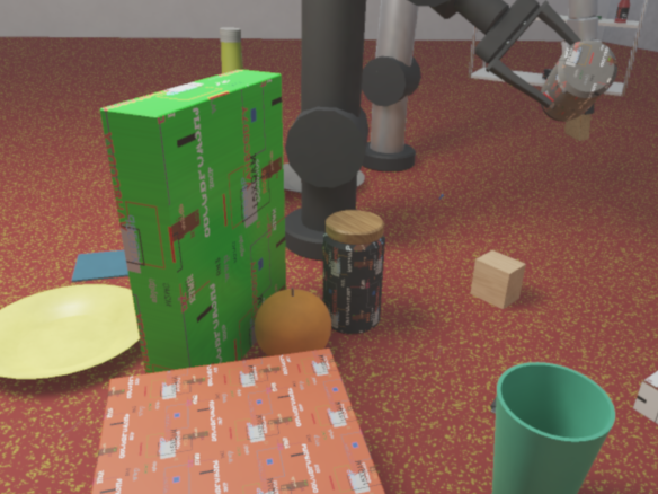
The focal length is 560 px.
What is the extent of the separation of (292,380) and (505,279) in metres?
0.364

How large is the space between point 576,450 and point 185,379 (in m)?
0.297

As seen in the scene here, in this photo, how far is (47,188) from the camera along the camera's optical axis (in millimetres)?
1073

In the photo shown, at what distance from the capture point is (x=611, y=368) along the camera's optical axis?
0.610 metres

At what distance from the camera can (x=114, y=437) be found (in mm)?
399

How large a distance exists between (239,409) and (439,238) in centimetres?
56.4

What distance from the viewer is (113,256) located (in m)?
0.831

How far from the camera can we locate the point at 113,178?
18.11 inches

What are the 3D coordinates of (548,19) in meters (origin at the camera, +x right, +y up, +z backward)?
(0.301, 0.311, -0.748)

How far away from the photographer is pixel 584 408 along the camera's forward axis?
0.426 meters

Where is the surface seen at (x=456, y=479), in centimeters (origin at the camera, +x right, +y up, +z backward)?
(11.1, -20.2, -47.5)

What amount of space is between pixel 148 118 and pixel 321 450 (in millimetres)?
269

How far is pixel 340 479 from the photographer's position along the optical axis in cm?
36.3

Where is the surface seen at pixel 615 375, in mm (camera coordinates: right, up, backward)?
(321, -143, -599)

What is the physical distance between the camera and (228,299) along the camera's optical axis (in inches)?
22.46

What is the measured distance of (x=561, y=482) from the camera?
390 mm
